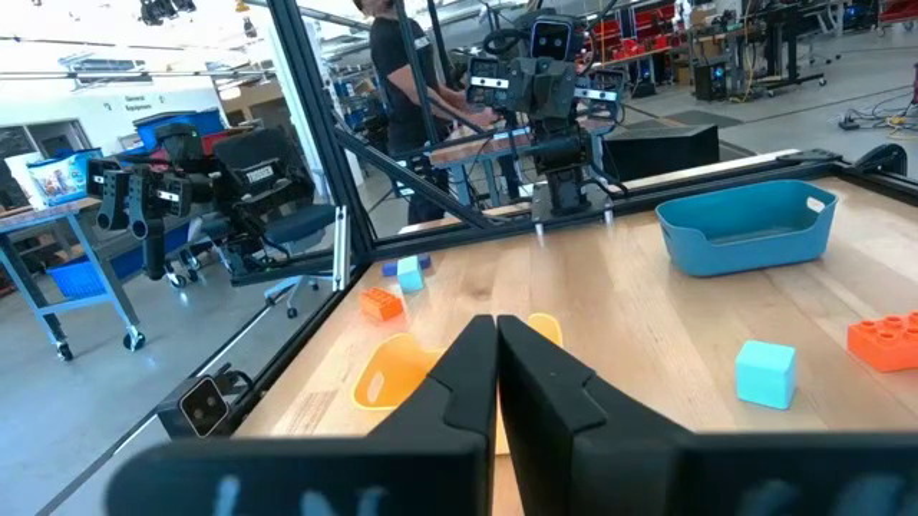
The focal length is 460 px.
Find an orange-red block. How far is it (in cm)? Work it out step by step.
Position in the image: (881, 338)
Endpoints: (881, 320), (888, 370)
Apparent size = √((888 - 881)² + (370 - 320)²) = 50 px
True size ≈ 3.4 cm
Distance = focal length × true size / apparent size = 460 × 3.4 / 50 = 31.3 cm
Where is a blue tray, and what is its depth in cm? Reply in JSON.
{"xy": [727, 217], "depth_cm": 52.7}
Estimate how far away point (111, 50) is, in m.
4.405
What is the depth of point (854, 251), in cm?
44.8
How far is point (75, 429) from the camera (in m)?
2.169
